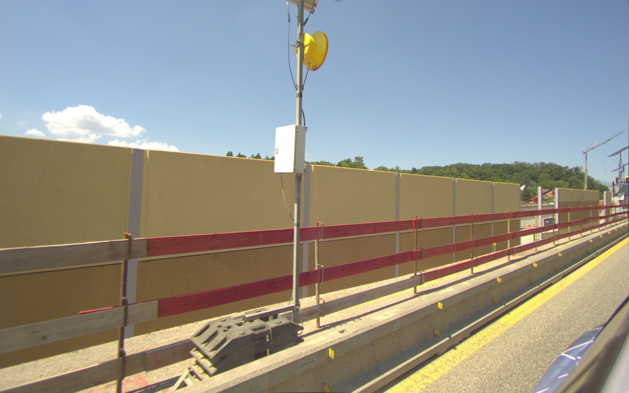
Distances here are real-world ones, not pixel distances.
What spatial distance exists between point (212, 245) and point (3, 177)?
13.9 feet

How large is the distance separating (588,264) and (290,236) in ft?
24.2

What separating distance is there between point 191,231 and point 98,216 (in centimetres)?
202

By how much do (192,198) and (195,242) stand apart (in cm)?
107

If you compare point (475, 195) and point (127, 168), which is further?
point (475, 195)

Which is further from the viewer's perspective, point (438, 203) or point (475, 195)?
point (475, 195)

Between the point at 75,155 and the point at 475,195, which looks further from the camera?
the point at 475,195

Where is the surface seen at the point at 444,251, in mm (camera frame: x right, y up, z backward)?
(6622, -2799, -16032)

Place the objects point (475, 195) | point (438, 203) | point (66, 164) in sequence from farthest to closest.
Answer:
point (475, 195)
point (438, 203)
point (66, 164)

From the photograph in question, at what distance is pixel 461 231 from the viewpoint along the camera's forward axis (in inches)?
675

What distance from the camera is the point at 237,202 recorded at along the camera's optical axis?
29.3ft

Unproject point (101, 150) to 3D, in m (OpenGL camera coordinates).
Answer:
(-4.45, 0.86, -6.93)

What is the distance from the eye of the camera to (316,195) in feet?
35.4

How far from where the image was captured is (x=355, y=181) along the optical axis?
12039 mm

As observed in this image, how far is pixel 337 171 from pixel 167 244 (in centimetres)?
604

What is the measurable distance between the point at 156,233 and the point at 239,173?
2587 mm

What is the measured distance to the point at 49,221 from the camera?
20.8 feet

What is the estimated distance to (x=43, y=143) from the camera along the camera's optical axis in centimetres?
630

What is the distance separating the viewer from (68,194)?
6.56 metres

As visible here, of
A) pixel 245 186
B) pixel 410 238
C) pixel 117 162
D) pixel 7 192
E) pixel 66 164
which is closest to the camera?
pixel 7 192

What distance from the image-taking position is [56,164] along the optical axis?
643 cm

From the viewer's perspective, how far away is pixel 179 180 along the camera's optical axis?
26.1 ft

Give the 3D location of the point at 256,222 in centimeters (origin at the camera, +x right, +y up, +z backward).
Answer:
(-155, -82, -931)
